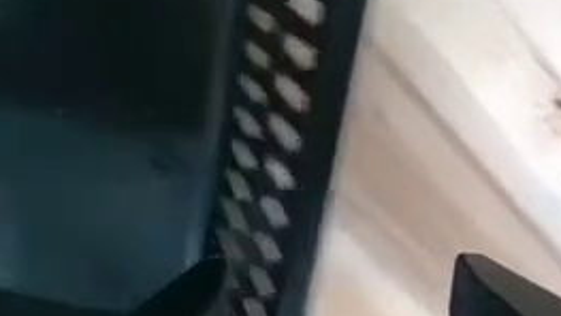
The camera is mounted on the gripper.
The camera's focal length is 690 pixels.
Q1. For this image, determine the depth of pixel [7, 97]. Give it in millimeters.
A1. Roughly 152 millimeters.

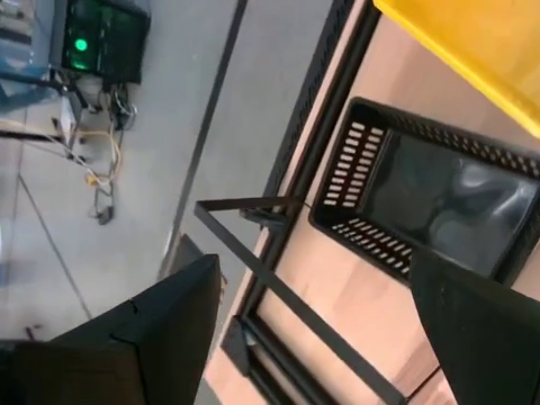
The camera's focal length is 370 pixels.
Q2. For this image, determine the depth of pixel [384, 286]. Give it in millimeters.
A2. Roughly 376 millimeters.

